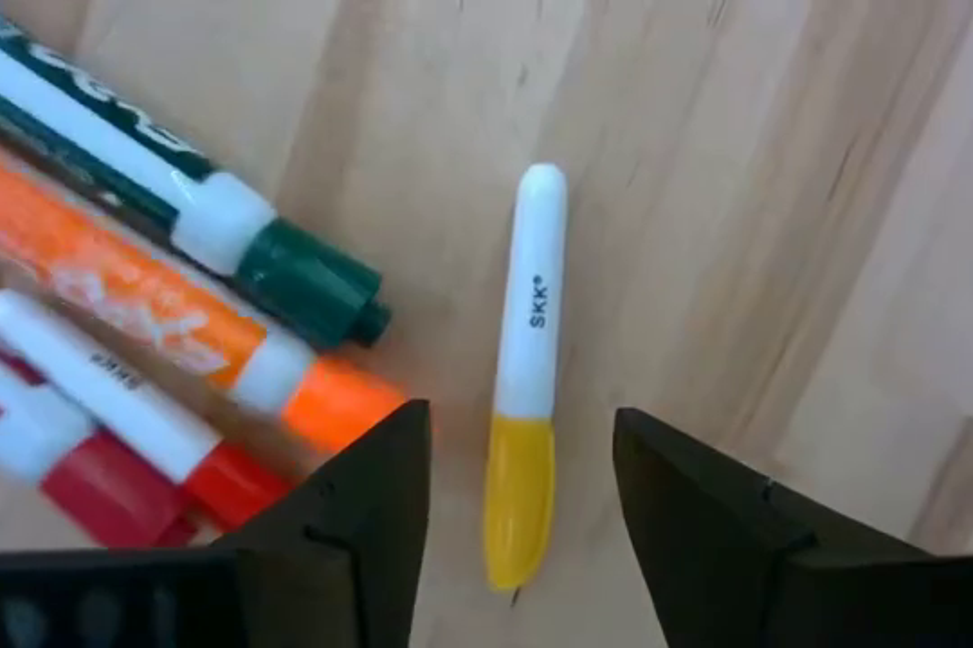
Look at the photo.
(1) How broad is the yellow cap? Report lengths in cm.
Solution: Around 1.4 centimeters
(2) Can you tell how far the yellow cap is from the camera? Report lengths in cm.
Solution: Around 12.3 centimeters
